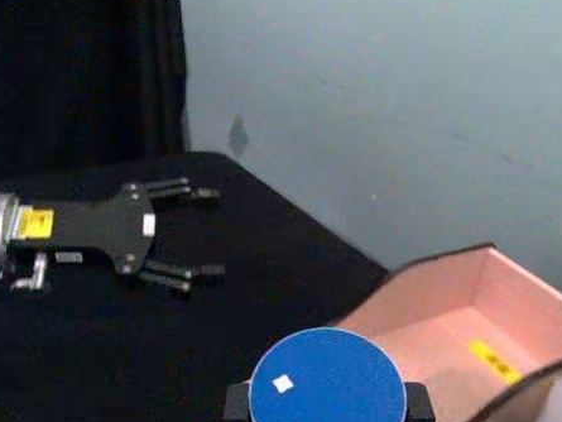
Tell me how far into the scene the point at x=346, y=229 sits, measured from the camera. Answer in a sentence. In camera coordinates, the point at x=346, y=229 has a depth of 64.1 cm.
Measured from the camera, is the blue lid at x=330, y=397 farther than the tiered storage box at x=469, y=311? no
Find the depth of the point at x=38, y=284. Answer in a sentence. The camera sees the point at x=38, y=284 at a depth of 34.0 cm.
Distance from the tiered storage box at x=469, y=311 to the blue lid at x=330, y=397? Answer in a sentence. The distance from the blue lid at x=330, y=397 to the tiered storage box at x=469, y=311 is 27.2 cm.
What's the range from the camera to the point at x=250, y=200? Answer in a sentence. In this image, the depth of the point at x=250, y=200 is roughly 73.6 cm.
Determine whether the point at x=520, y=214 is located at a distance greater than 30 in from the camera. no
